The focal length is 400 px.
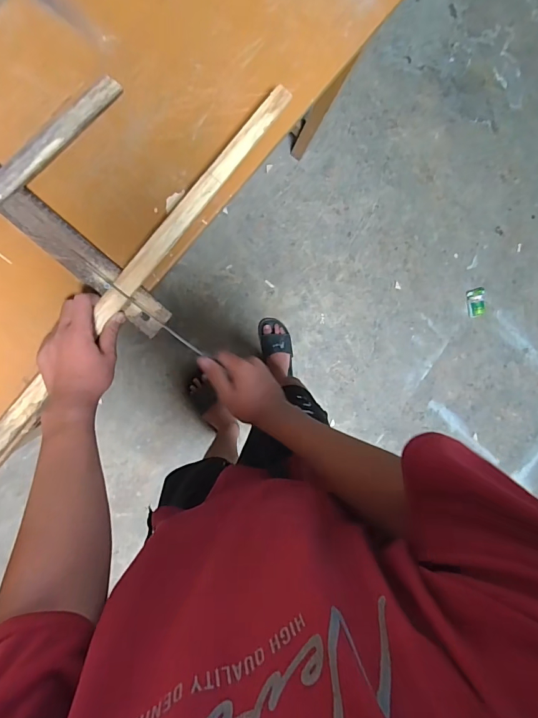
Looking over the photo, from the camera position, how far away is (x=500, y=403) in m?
1.595

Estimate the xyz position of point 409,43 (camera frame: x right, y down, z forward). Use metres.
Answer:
(0.506, -1.133, 1.445)

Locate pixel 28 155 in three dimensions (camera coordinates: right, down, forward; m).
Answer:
(-0.319, -0.271, 0.534)

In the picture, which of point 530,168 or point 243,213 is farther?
point 530,168

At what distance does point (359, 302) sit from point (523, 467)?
3.215 ft

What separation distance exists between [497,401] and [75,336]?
1.591 meters

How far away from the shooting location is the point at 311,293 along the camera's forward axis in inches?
57.26

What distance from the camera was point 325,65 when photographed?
62.0 cm

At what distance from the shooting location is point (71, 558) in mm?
362

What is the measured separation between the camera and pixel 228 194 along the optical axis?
0.611m

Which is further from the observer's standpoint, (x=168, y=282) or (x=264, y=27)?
(x=168, y=282)

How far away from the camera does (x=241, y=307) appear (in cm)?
141.3

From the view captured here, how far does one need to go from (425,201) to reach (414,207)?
0.157 feet

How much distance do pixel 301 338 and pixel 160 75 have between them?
3.199 ft

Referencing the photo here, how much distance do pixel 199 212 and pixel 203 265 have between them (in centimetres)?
80.3

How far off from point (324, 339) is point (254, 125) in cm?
96.4

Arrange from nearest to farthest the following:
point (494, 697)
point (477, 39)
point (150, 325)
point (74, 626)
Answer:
point (494, 697) → point (74, 626) → point (150, 325) → point (477, 39)

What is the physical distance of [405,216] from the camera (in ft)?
4.881

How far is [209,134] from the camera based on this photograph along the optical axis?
0.596 metres

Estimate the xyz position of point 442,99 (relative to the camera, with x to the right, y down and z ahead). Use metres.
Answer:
(0.637, -0.950, 1.473)

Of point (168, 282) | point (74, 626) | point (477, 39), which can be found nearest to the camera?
point (74, 626)

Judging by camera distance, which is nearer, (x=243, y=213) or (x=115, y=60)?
(x=115, y=60)

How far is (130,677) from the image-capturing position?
10.27 inches
